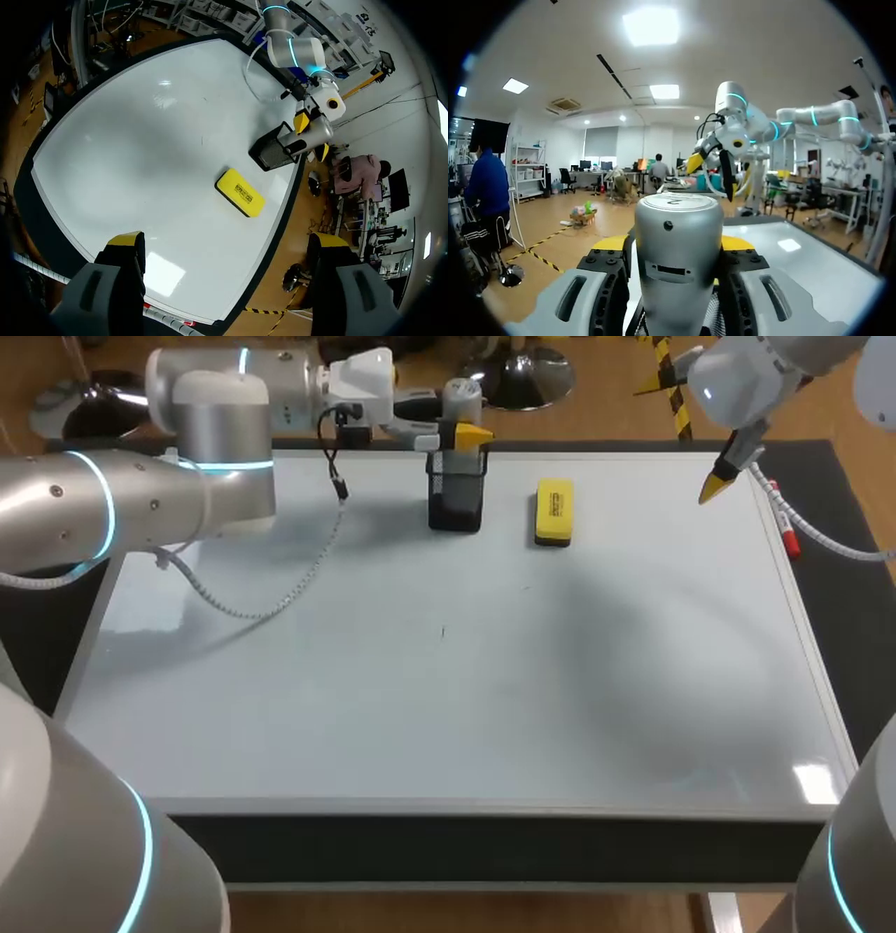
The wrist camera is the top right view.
Q: the depth at the probe @ (677, 231)? No need to be exact. Don't use digits.
A: Six centimetres
Q: How much farther away does the spot at (801, 173) sit than the spot at (755, 233)? No need to be exact. Don't use digits.
A: Two hundred fifty-four centimetres
Q: What's the straight distance from the spot at (662, 276) over to the probe @ (677, 231)? No need to be exact. Don't use digits.
A: Three centimetres
